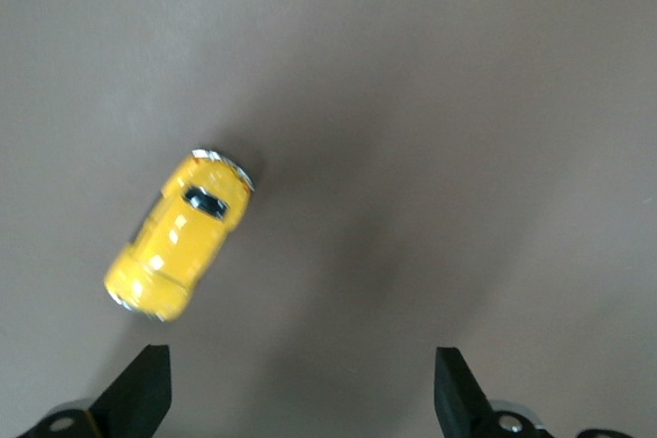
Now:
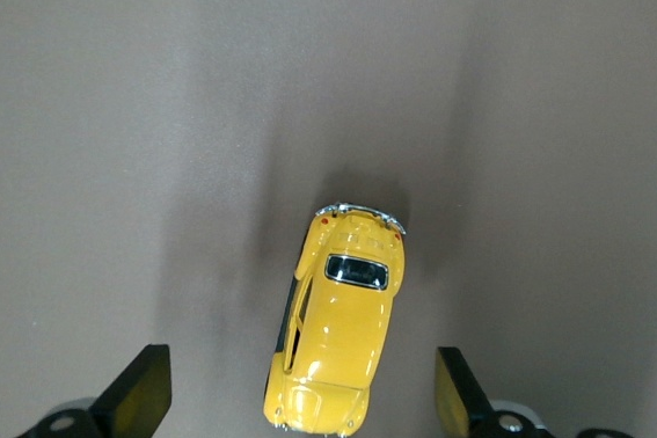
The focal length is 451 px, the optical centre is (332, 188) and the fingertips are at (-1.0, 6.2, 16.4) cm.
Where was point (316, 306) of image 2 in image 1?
[170, 219]
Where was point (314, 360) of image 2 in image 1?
[156, 256]
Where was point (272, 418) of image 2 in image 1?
[110, 289]
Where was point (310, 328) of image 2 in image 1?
[160, 232]
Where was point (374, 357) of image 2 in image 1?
[199, 267]
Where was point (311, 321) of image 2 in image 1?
[162, 228]
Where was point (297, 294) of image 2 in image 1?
[159, 206]
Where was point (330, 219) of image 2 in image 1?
[200, 161]
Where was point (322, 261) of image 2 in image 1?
[184, 188]
